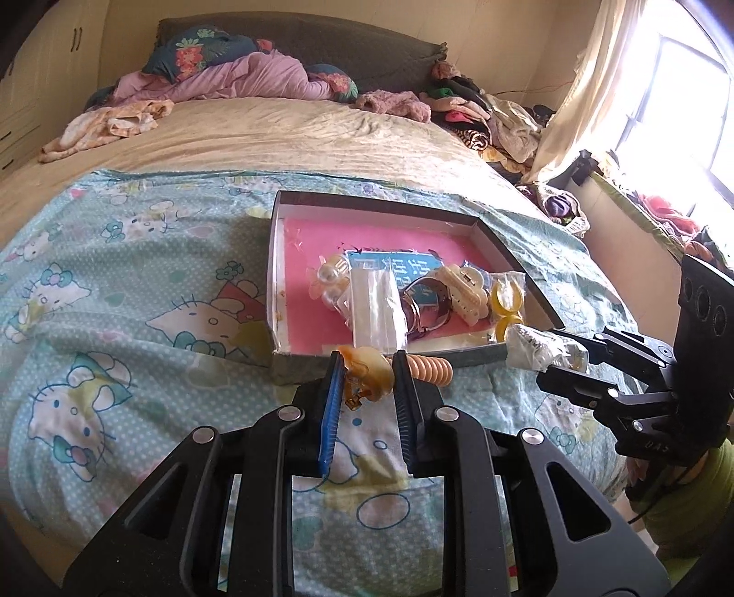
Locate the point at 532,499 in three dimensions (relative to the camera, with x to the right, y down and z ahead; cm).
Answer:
(4.0, 4.9, 4.5)

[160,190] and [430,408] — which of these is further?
[160,190]

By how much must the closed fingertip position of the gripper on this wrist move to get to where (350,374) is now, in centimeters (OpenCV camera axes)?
(-0.7, 0.2, -0.8)

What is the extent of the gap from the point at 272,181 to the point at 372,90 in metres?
1.71

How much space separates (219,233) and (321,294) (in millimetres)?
141

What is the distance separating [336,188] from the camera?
1.409 ft

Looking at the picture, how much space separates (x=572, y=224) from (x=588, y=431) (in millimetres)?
1541

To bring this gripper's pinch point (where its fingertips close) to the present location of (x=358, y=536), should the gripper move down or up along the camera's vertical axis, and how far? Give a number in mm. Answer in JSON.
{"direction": "down", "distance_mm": 118}

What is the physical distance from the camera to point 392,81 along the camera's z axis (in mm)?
1564

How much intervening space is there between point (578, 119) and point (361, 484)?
2085 millimetres

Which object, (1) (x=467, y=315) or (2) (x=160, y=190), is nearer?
(1) (x=467, y=315)

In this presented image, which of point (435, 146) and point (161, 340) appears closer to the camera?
point (161, 340)

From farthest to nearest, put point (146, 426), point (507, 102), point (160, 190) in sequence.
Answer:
1. point (507, 102)
2. point (160, 190)
3. point (146, 426)

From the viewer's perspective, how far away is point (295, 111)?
0.89 meters

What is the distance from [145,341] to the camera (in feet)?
0.51

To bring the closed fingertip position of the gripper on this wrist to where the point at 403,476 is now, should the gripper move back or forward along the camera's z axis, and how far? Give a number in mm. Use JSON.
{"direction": "forward", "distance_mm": 32}

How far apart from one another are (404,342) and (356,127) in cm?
88.1

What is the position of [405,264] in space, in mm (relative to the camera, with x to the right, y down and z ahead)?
(44, -32, 318)

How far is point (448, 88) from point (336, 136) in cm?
130.1

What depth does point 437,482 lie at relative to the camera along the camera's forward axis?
0.17m

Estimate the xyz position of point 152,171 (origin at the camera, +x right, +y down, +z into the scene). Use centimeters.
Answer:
(-38.2, -21.7, 36.1)

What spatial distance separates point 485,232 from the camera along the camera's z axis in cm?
39.4

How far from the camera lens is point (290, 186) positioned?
40.4 centimetres

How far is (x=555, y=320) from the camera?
27.5cm

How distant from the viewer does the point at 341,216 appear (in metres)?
0.35

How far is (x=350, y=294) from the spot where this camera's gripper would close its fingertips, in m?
0.10

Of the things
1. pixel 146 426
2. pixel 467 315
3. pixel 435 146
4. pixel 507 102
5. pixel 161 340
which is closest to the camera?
pixel 146 426
